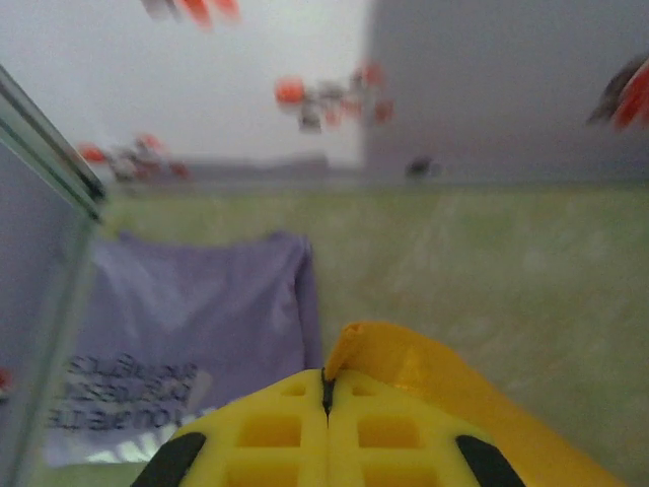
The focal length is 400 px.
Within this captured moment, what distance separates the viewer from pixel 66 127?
407mm

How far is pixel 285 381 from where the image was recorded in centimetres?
8.3

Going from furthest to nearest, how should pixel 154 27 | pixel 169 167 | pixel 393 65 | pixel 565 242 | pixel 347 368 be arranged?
pixel 169 167
pixel 565 242
pixel 393 65
pixel 154 27
pixel 347 368

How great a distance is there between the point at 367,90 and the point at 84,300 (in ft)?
1.07

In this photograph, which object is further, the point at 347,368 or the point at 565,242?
the point at 565,242

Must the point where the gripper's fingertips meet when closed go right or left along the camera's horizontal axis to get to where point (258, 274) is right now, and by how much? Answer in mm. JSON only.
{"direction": "left", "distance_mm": 63}

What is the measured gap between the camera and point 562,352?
14.16 inches

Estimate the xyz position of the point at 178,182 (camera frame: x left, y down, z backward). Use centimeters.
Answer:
(17.1, -7.2, -46.6)

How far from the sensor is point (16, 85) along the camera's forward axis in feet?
1.18

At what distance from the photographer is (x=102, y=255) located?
0.38 m

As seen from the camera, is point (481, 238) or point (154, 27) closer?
point (154, 27)

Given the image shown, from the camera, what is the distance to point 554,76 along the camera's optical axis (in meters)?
0.36

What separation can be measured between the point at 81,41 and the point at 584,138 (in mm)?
493

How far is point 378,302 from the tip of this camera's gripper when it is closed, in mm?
296

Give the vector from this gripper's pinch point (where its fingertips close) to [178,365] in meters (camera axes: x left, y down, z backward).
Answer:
(0.126, 0.075, -0.244)

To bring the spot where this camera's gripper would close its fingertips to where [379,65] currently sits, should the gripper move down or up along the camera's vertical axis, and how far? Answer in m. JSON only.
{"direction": "up", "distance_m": 0.185}

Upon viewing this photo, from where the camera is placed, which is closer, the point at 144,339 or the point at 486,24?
the point at 486,24

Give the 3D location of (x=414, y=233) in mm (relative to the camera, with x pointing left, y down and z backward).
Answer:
(-94, -10, -419)

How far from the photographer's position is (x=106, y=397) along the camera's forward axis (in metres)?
0.32

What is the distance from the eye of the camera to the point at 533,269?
0.40 metres

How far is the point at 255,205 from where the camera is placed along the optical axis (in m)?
0.44

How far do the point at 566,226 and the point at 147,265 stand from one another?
1.406ft

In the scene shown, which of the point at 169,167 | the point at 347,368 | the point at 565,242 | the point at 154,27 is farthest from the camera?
the point at 169,167

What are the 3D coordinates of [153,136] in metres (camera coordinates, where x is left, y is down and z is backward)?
(0.181, -0.113, -0.420)

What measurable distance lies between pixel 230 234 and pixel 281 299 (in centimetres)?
10.8

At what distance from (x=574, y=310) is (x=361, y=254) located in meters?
0.21

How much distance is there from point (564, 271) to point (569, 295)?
0.084 ft
